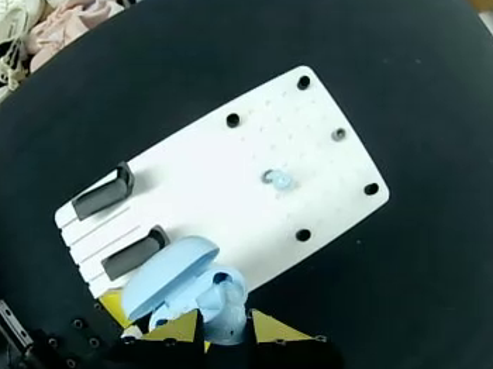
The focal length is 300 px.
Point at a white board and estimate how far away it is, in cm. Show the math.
Position in the image: (202, 185)
Edges: (176, 132), (265, 282)
Span in pixels = sqrt((265 - 176)^2 + (282 - 132)^2) = 174 px
Real span ≈ 16.0 cm
Depth = focal length * real span / span in pixels = 300 * 16.0 / 174 = 27.6 cm
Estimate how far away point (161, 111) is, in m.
0.280
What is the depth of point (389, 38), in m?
0.282
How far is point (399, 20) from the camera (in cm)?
28.5
